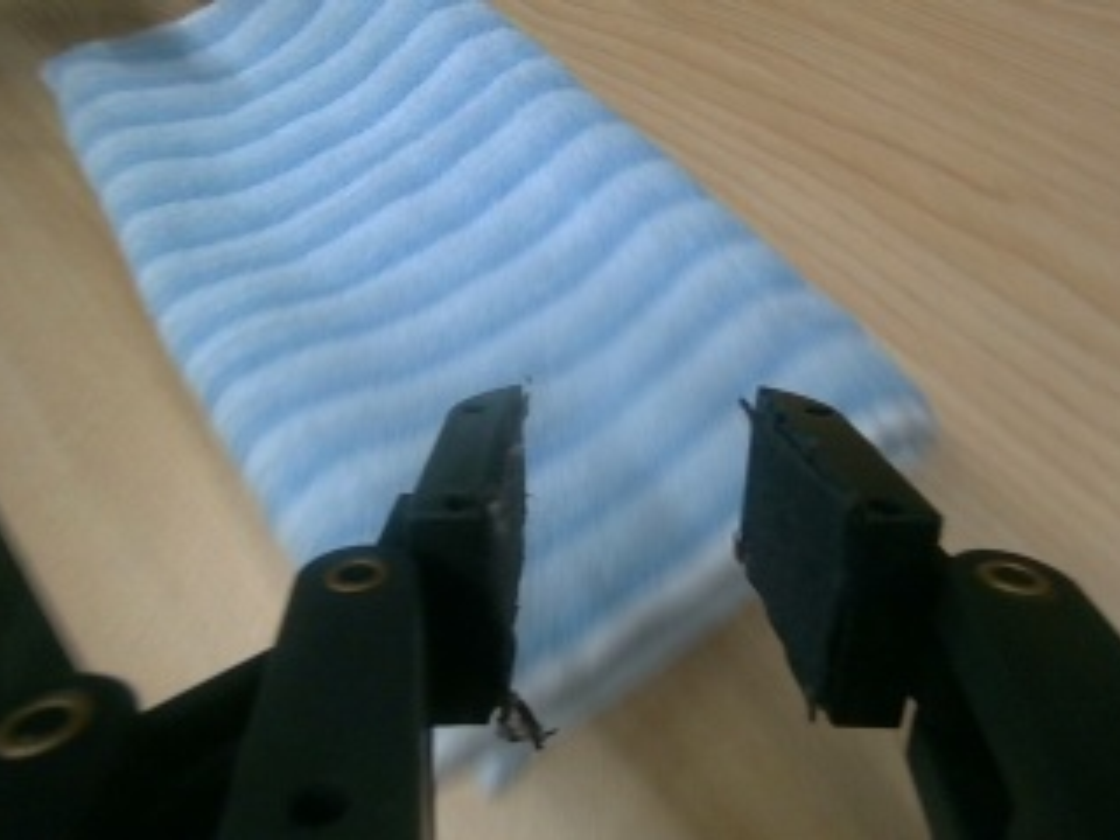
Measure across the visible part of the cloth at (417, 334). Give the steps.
Physical span: about 14.6 cm
Endpoints: (268, 505), (612, 113)
Apparent span = sqrt((612 - 268)^2 + (505 - 113)^2) = 522 px
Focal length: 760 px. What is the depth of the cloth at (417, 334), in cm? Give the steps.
Distance = focal length * physical span / apparent span = 760 * 14.6 / 522 = 21.3 cm
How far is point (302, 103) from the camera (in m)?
0.25
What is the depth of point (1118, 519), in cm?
16.5
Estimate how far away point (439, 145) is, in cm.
23.4
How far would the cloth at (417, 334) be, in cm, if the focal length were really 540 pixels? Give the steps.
Distance = focal length * physical span / apparent span = 540 * 14.6 / 522 = 15.1 cm
